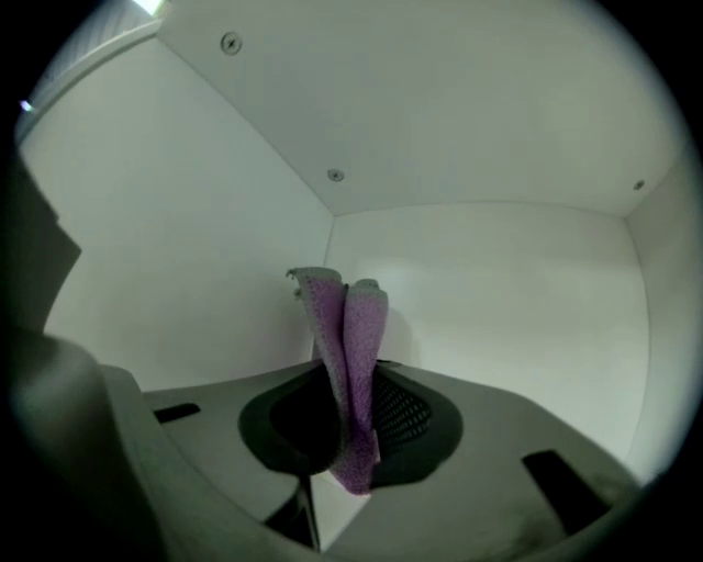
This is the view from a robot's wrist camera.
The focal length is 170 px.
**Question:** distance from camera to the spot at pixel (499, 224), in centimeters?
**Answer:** 11.8 centimeters

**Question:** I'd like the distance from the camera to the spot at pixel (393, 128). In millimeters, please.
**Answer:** 92 millimeters

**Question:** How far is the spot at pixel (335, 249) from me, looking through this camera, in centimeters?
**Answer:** 18.9 centimeters

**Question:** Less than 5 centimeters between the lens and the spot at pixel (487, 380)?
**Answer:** no

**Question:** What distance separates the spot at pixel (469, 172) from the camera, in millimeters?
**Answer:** 109 millimeters

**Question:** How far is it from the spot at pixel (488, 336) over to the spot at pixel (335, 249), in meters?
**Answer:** 0.171 meters

